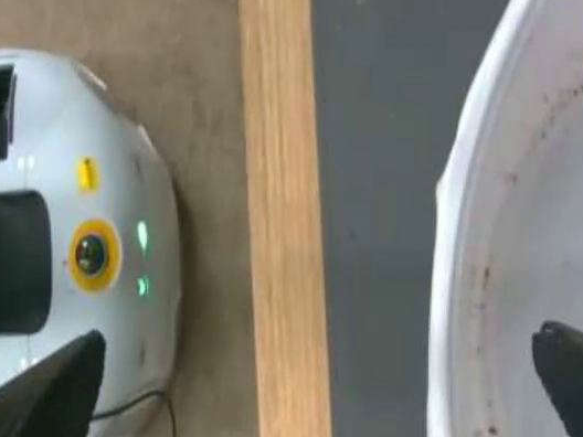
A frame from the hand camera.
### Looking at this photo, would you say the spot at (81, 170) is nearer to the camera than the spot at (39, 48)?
Yes

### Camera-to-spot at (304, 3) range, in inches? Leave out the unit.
9.6

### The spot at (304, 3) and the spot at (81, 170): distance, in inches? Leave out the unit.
26.6

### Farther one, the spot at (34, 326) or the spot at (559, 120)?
spot at (34, 326)

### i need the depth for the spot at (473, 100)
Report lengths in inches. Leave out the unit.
5.3

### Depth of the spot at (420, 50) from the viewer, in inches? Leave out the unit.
8.9

